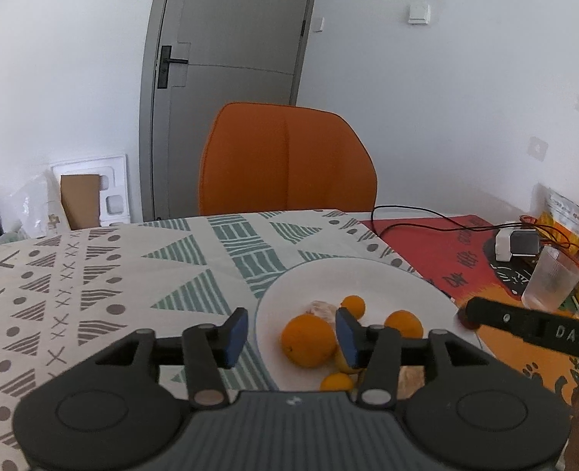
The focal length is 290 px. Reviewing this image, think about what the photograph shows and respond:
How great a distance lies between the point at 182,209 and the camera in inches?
63.08

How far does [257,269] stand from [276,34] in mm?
1540

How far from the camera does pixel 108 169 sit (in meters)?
1.268

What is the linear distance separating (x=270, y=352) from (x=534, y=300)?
0.425m

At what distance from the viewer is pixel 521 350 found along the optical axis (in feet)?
0.830

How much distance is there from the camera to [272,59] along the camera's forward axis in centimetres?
139.2

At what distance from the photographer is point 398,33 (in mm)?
837

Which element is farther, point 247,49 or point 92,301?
point 247,49

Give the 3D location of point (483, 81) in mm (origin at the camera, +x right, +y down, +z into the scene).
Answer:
(564, -460, 599)

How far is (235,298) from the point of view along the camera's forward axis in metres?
0.273

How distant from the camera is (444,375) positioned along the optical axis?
0.198ft

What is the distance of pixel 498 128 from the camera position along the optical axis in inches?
23.52

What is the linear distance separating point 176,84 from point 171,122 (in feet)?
0.681

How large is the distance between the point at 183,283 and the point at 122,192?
4.520 ft

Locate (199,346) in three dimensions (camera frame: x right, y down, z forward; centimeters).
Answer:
(-2.9, 3.5, 8.3)

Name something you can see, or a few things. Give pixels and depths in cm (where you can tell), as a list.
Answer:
- white plate (396, 282): 28.9 cm
- counter (104, 282): 25.5 cm
- glass (550, 283)
- orange chair (284, 159): 70.8 cm

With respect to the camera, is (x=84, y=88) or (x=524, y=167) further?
(x=84, y=88)

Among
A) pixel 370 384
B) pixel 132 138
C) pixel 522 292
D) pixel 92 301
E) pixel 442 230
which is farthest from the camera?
pixel 132 138
